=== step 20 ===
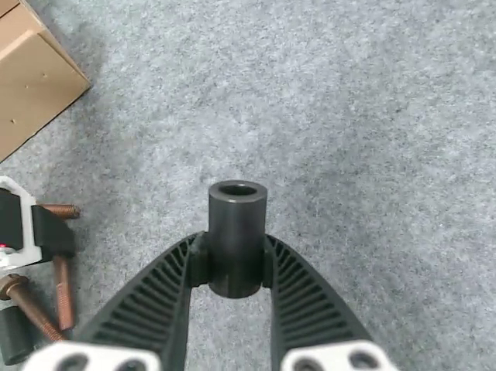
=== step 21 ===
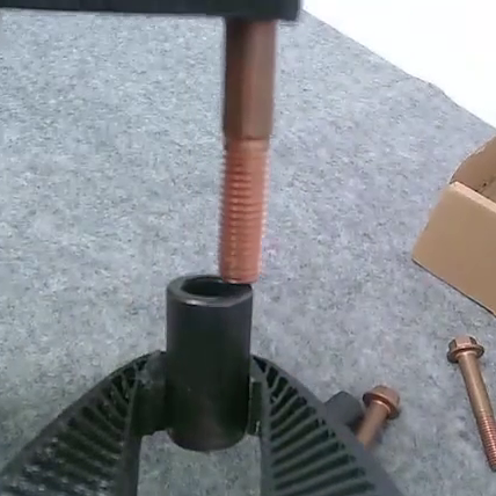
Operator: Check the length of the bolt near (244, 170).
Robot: 56mm.
